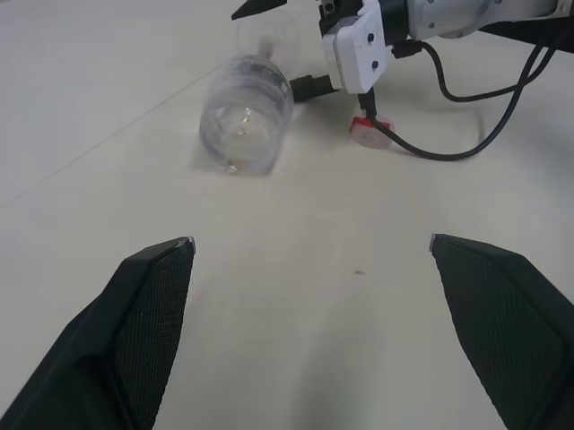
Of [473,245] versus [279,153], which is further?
[279,153]

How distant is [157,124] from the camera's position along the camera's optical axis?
0.295 metres

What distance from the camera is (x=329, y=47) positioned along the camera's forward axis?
9.28 inches

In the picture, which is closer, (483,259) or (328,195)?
(483,259)

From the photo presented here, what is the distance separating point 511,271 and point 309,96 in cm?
29.0

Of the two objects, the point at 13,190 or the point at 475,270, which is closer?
the point at 475,270

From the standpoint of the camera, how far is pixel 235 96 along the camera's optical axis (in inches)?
10.37

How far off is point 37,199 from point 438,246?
24.3 cm

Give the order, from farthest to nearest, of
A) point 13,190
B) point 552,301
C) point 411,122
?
point 411,122
point 13,190
point 552,301

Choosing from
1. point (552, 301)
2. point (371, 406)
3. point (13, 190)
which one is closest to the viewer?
point (552, 301)

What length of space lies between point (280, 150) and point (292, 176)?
0.031 m

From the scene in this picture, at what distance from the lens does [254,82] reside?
0.879 feet

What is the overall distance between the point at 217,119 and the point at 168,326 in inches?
8.45

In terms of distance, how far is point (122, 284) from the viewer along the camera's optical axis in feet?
0.228

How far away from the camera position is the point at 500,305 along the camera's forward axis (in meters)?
0.072

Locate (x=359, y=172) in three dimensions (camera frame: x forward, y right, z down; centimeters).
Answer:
(27.8, 5.7, -3.5)

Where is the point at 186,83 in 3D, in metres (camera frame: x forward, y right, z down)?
(0.340, -0.097, -0.129)

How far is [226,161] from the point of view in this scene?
10.70 inches

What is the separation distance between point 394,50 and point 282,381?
0.249 m

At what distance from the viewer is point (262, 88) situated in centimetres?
26.7

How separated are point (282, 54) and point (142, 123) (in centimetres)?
17.6

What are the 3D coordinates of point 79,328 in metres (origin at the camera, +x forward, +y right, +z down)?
(0.060, -0.036, 0.019)

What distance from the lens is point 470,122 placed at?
331 millimetres
